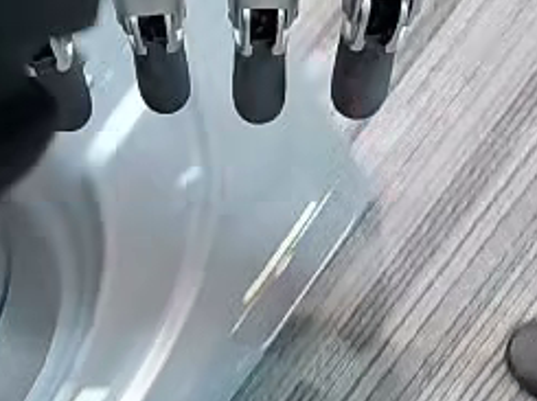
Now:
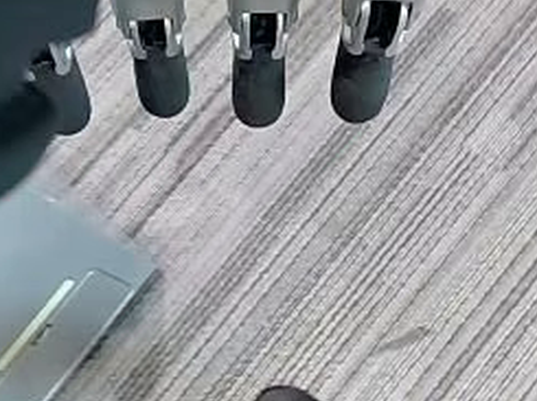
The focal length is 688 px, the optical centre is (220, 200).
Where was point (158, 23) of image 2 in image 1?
on the gripper
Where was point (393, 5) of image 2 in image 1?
on the gripper
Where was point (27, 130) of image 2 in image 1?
on the gripper
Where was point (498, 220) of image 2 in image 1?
out of view
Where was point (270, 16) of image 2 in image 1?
on the gripper
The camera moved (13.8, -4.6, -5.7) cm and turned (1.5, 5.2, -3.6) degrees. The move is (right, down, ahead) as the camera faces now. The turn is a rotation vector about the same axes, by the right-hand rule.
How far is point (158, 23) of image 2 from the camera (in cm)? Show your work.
Match in image 1: it moves with the camera, so can't triangulate
Depth ≈ 16.5 cm
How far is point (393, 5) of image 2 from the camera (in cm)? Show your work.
Match in image 1: it moves with the camera, so can't triangulate
Depth ≈ 15.0 cm
